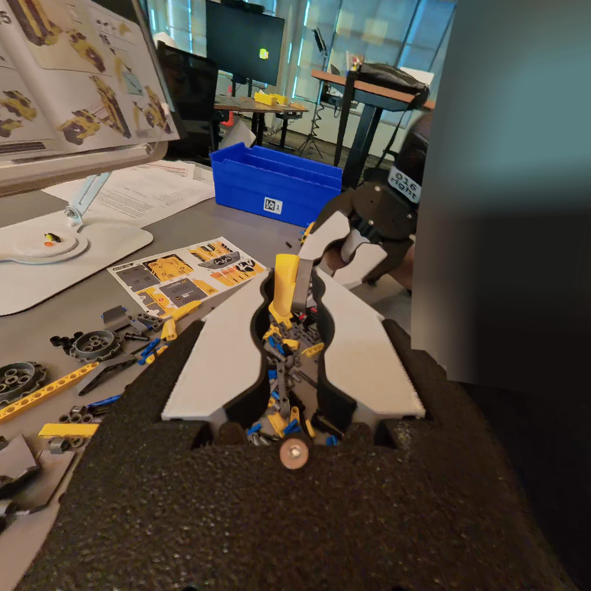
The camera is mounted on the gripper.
Checking the spot at column 356, row 213 against the spot at column 322, row 344, the farther from the camera turns out to be the spot at column 322, row 344.
Along the optical axis, the spot at column 208, row 184 is offset behind the spot at column 139, row 60 by 31.9 cm.
The camera's distance to the spot at column 158, row 217 is greater than its distance to the spot at column 167, row 110 by 11.2 cm.
The range from the camera to the spot at column 489, row 580 is 3.7 cm.
The distance from the spot at column 322, row 344 to the spot at column 356, row 213 is 15.6 cm.
The 3D distance between the spot at column 139, row 60 and the spot at column 158, row 217 comes to 22.6 cm.
